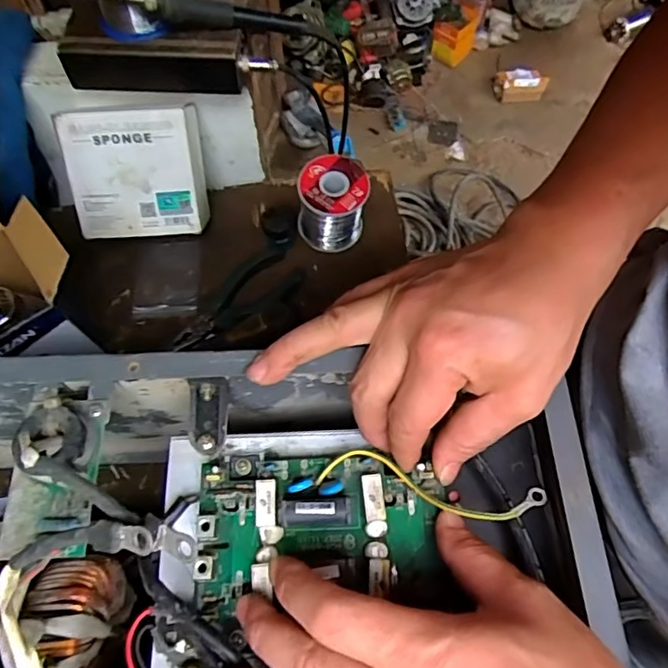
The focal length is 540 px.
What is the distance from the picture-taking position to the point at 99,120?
1.363 ft

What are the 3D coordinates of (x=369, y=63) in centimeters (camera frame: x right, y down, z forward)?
(8.0, -60.5, 120.9)

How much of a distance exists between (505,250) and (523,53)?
1277mm

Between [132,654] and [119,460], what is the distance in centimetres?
22.0

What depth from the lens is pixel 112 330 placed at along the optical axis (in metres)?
0.468

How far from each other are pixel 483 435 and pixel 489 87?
1.254 m

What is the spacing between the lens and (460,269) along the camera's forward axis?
24.9 centimetres

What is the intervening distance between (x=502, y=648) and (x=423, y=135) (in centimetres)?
125.3

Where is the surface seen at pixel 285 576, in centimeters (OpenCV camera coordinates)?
(-2.0, 9.8, 22.0)

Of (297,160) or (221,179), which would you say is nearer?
(221,179)

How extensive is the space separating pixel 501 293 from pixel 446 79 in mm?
1208

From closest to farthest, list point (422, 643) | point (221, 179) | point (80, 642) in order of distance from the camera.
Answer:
point (422, 643) < point (80, 642) < point (221, 179)

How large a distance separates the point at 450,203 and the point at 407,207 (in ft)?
0.314

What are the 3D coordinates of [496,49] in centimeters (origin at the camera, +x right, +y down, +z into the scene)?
(38.4, -67.1, 127.8)

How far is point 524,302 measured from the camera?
9.00 inches

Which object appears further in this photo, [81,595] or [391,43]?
[391,43]

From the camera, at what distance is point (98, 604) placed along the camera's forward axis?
27.8 centimetres

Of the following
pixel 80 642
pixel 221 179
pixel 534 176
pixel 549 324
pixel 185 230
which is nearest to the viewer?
pixel 549 324

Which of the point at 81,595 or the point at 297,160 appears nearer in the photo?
the point at 81,595

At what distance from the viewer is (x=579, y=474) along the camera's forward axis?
0.247 meters

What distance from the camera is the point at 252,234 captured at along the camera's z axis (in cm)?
50.9

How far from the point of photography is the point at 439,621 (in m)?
0.196

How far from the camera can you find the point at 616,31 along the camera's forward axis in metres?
1.266
